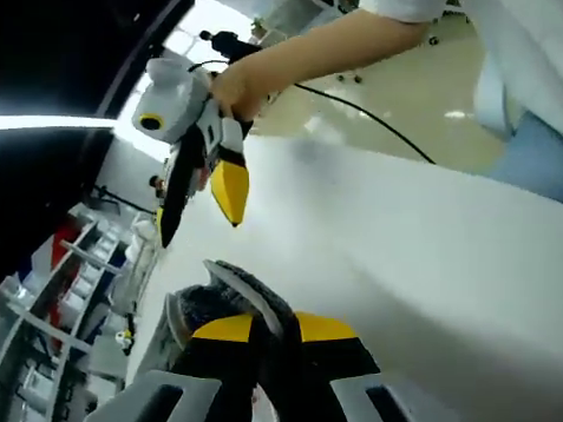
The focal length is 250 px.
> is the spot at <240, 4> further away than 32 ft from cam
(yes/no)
No.
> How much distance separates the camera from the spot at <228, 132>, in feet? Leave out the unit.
0.6
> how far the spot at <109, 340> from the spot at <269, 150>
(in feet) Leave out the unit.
7.7
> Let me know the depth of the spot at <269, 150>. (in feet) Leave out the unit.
1.3
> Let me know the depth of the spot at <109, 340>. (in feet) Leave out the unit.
5.4
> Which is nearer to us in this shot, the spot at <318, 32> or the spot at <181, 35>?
spot at <318, 32>
